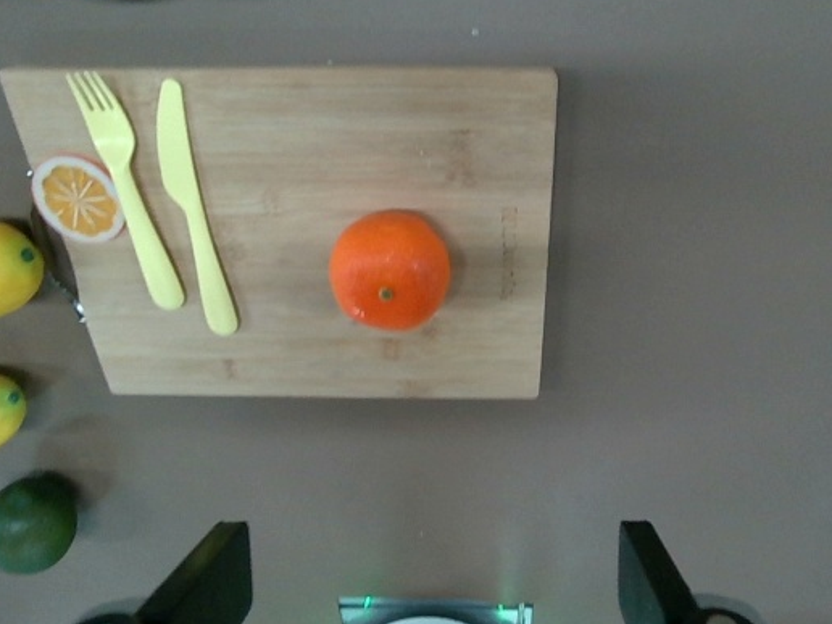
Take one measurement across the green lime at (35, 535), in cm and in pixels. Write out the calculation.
Real span: about 8.1 cm
Opposite edges: (15, 480), (48, 568)
Apparent span = sqrt((48 - 15)^2 + (568 - 480)^2) = 94 px
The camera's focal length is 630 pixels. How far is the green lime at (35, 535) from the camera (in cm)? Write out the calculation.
Distance = focal length * real span / apparent span = 630 * 8.1 / 94 = 54.3 cm
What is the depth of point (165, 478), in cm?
53.8
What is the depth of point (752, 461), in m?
0.53
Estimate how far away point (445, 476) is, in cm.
53.4
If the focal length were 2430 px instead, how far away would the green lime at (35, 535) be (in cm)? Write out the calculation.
Distance = focal length * real span / apparent span = 2430 * 8.1 / 94 = 209.4 cm
